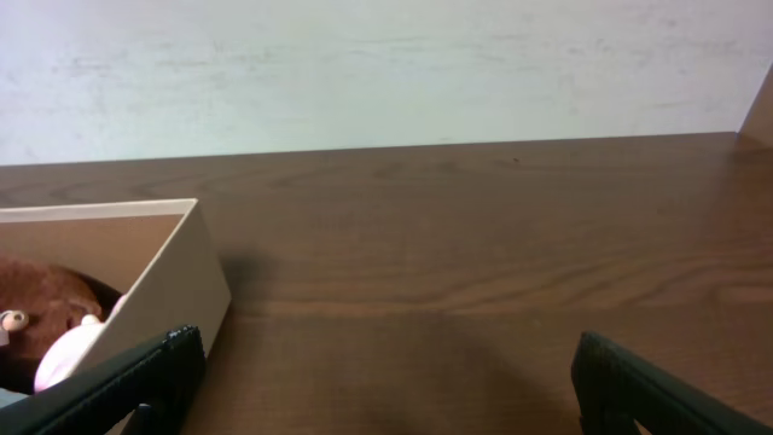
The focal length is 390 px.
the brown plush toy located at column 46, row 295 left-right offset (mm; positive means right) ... -228
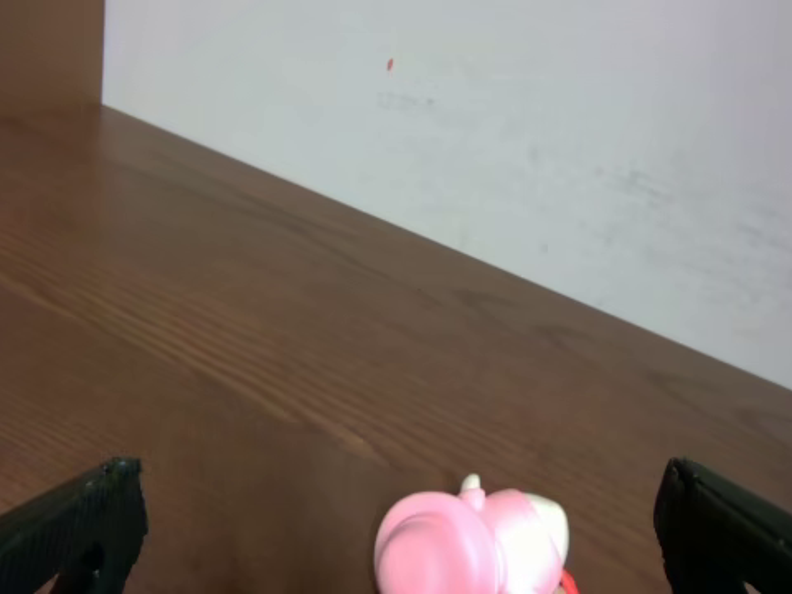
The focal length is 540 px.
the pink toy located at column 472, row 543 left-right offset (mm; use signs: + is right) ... 35
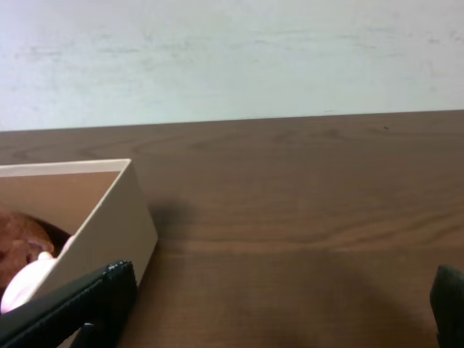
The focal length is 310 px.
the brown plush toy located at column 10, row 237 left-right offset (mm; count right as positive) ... -227
